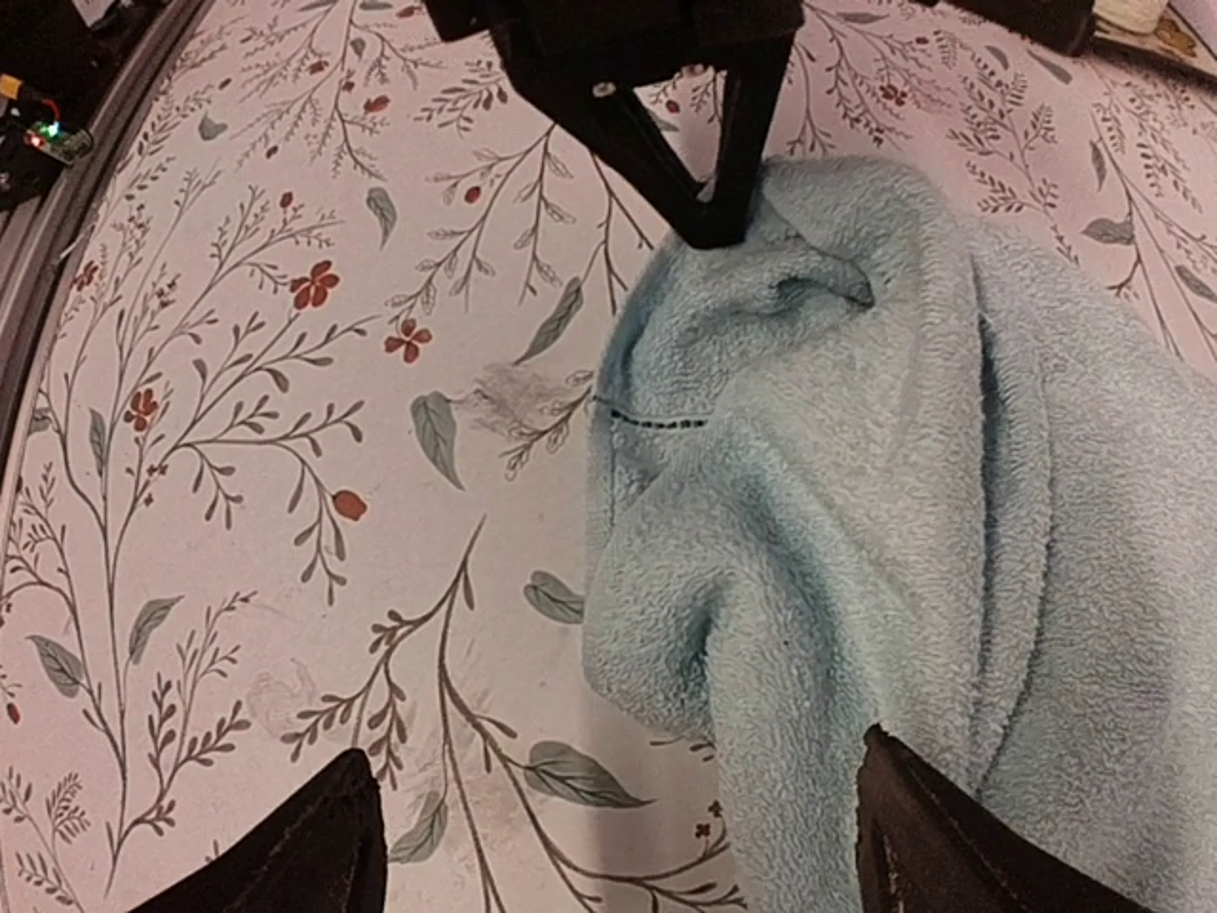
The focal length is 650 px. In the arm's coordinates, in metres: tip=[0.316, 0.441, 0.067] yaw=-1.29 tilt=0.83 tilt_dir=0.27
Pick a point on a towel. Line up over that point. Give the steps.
Towel: pixel (902, 495)
Where the gripper would land: (618, 755)
Gap right in the image ~ 0.059 m
Gap up in the image ~ 0.051 m
Image right, in the arm's axes = (cos(yaw), sin(yaw)) = (cos(-1.29), sin(-1.29)) = (0.277, -0.961)
Image up, in the arm's axes = (-sin(yaw), cos(yaw)) = (0.961, 0.277)
Move = gap right * image right + gap up * image up = 0.059 * (0.277, -0.961) + 0.051 * (0.961, 0.277) = (0.065, -0.043) m
Goal = tip + move = (0.316, 0.441) + (0.065, -0.043) = (0.381, 0.398) m
Distance to move = sqrt(0.065**2 + (-0.043)**2) = 0.078 m
Lined up to begin with (within 0.02 m)? 0.078 >= 0.02, so no
